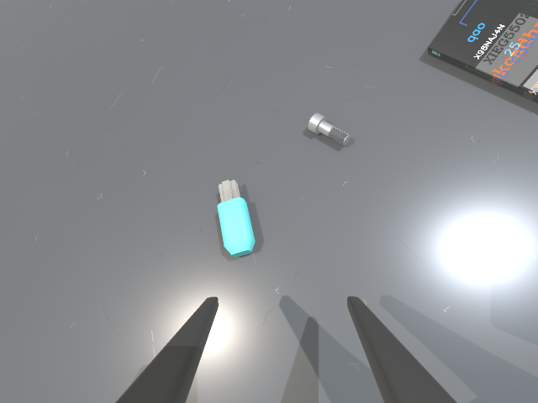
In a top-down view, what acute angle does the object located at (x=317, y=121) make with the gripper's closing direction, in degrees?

about 42 degrees

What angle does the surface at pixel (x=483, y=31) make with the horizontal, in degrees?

about 28 degrees

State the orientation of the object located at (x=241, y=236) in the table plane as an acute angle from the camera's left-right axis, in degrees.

about 76 degrees

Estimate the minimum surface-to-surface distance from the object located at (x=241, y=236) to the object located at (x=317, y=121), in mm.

about 62 mm

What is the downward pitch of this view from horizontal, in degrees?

about 65 degrees

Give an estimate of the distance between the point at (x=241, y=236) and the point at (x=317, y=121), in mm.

about 91 mm

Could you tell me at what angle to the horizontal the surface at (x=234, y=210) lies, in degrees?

about 1 degree

